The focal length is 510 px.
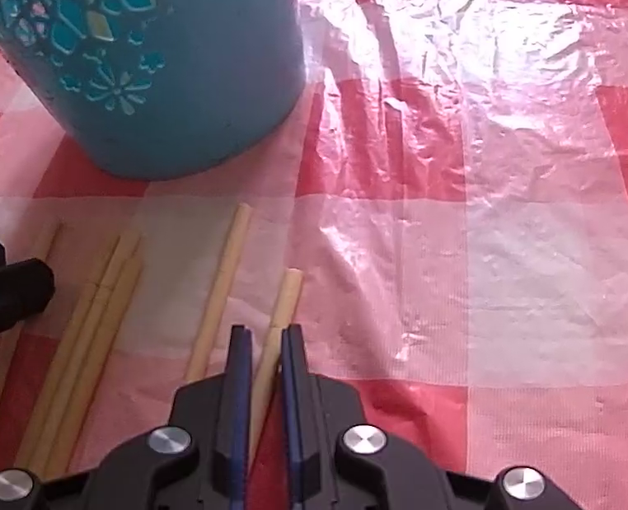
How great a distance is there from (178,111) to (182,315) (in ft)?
0.204

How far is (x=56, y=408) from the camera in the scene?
5.14 inches

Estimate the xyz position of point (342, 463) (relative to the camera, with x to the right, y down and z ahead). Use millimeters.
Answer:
(5, 35, 79)

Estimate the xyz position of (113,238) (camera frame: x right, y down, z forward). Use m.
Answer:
(-0.068, -0.005, 0.163)

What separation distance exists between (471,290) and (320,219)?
50 millimetres

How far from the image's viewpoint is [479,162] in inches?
6.11

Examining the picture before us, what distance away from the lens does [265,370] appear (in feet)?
0.424

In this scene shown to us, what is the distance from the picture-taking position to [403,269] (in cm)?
14.0

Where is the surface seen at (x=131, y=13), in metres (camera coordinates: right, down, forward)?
(-0.046, -0.062, 0.114)

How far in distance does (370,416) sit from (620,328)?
0.072 meters

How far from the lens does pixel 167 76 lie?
13.5 centimetres

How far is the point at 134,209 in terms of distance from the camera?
0.169 m

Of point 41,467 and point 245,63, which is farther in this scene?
point 245,63

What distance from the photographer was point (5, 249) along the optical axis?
169 mm

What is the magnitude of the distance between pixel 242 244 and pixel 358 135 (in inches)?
2.17

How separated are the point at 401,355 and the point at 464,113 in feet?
0.297

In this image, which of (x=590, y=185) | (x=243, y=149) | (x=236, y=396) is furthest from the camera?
(x=243, y=149)

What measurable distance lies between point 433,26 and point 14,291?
189 millimetres

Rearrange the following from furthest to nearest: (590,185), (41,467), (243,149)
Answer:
(243,149)
(590,185)
(41,467)

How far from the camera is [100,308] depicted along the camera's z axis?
148 mm

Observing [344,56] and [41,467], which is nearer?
[41,467]

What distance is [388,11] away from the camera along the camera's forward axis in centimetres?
20.6

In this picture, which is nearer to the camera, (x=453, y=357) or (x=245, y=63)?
(x=453, y=357)
